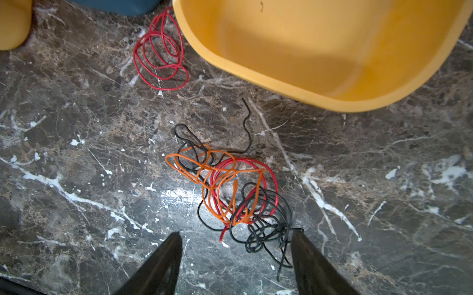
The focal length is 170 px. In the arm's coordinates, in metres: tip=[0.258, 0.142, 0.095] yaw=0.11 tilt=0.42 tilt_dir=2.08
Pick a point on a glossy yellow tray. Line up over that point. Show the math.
Glossy yellow tray: at (345, 55)
Spot straight below the gripper: (248, 189)
Gap right in the picture ≈ 0.087 m
Gap up in the picture ≈ 0.120 m
Picture right, in the arm's axes = (cos(yaw), sin(yaw)) = (cos(0.11), sin(0.11)) = (0.994, 0.110)
Picture up, in the arm's axes = (-sin(yaw), cos(yaw)) = (-0.110, 0.994)
Move = gap right × picture right + gap up × picture up = 0.087 × (0.994, 0.110) + 0.120 × (-0.110, 0.994) = (0.073, 0.129) m
New position = tip + move = (0.258, 0.142) + (0.073, 0.129) = (0.331, 0.271) m
Distance to move = √(0.073² + 0.129²) = 0.148 m
Lined up before the move (within 0.02 m)? 0.148 ≥ 0.02, so no
